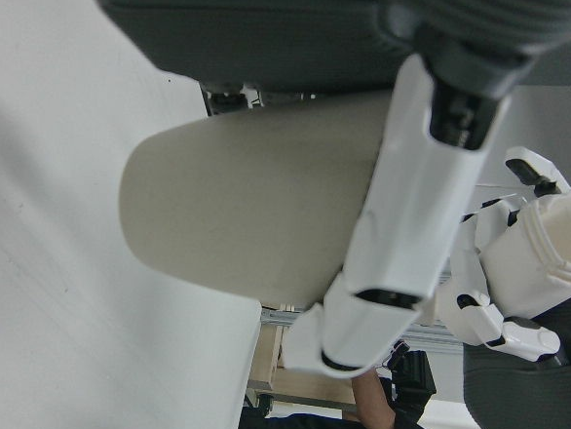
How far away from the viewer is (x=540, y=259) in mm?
243

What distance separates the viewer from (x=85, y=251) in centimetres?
41.9

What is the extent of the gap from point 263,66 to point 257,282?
56mm

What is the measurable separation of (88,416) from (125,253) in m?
0.165

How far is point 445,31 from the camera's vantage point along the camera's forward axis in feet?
0.210

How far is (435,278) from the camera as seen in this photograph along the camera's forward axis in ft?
0.287

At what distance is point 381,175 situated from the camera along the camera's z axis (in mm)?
83

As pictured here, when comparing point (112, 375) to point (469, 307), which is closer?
point (469, 307)

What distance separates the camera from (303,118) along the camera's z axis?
115mm

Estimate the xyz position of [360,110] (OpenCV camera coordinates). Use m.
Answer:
(0.018, -0.025, 0.107)

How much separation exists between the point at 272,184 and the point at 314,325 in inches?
1.44

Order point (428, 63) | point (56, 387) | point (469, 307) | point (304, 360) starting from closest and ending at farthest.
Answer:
point (428, 63) < point (304, 360) < point (469, 307) < point (56, 387)

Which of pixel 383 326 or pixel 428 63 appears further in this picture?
pixel 383 326

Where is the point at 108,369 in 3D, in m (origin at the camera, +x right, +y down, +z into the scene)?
(-0.187, 0.163, 0.476)

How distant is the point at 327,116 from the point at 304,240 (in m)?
0.031

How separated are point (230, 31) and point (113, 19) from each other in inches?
0.83

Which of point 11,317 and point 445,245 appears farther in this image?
point 11,317

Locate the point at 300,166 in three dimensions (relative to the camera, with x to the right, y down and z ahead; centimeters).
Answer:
(0.4, -1.2, 11.0)

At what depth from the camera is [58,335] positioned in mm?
392

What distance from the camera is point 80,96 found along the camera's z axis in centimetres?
39.4

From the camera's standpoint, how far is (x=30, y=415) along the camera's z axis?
364 millimetres

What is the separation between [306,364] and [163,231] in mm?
55

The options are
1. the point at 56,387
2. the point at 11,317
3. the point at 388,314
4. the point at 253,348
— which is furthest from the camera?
the point at 253,348
